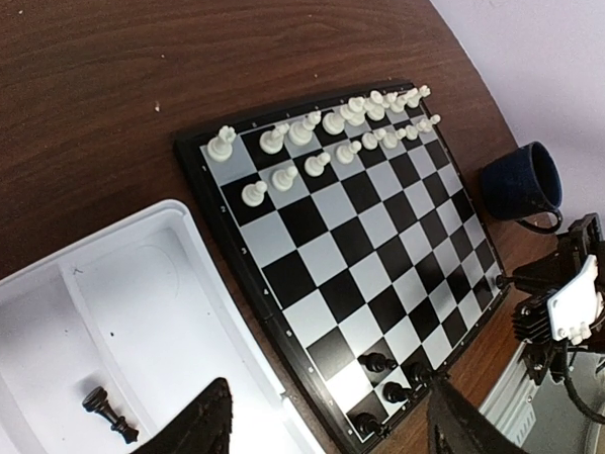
distance gripper fingertips→the chessboard at (364, 266)?
Answer:
That's about 18.0cm.
Fingertips to the white divided tray at (128, 311): how far?
Answer:
15.8cm, roughly.
Which way, and how far, should the hand shift sideways to be centered on the glossy black chessman at (375, 362)?
Answer:
Looks like 3.6cm right.
After a 6cm push forward along its pointing axis, is the end effector still shy of the glossy black chessman at (375, 362)?
Answer:
Yes.
